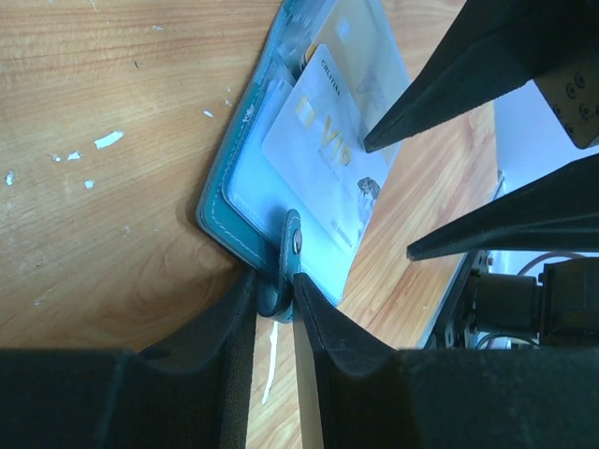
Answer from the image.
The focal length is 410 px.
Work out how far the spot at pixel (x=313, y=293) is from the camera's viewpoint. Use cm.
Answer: 11.9
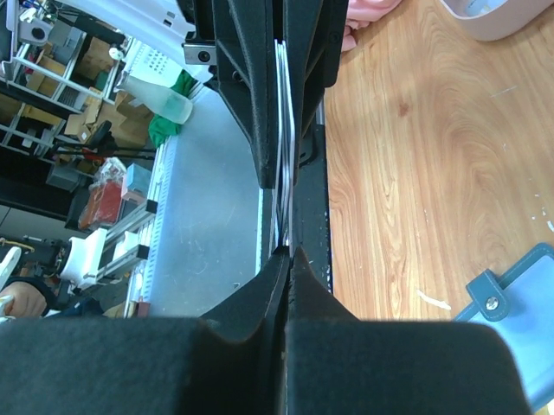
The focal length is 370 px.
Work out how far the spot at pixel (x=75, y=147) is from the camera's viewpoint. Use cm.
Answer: 372.5
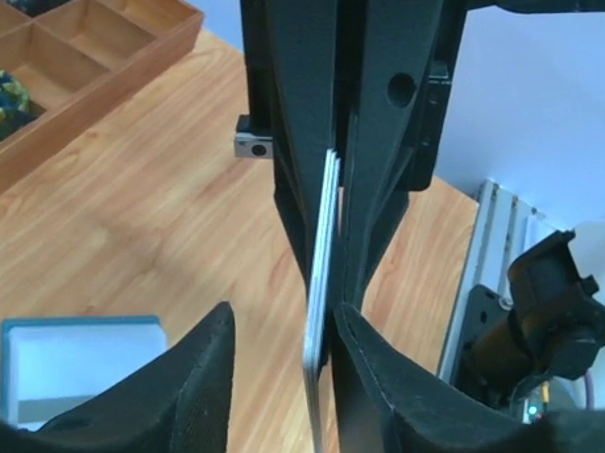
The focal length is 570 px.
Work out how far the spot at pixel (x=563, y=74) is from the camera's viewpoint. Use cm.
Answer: 65.6
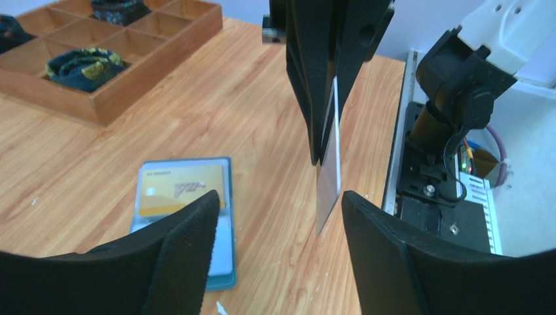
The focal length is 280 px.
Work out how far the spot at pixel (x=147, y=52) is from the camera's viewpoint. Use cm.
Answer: 48.1
